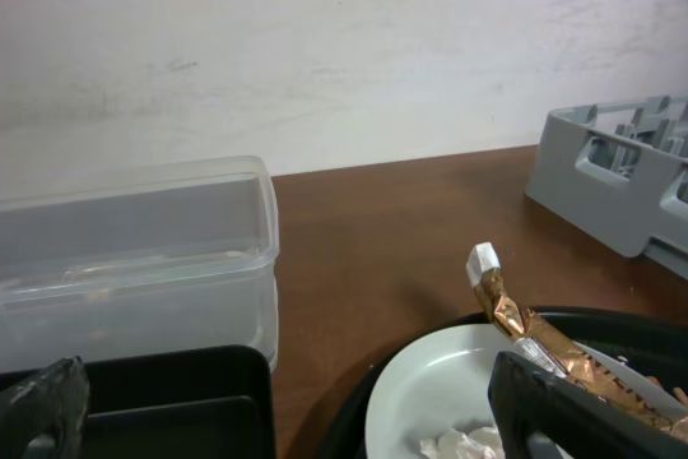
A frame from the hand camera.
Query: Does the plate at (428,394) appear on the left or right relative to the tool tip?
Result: Right
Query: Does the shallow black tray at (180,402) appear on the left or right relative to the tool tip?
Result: Left
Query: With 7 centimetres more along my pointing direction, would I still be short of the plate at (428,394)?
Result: Yes
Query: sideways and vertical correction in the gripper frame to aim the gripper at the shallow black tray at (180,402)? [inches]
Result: Left 3.1 inches, down 6.5 inches
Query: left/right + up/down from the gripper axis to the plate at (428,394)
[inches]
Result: Right 3.6 inches, down 5.7 inches
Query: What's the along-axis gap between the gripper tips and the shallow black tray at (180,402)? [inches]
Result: About 5.4 inches
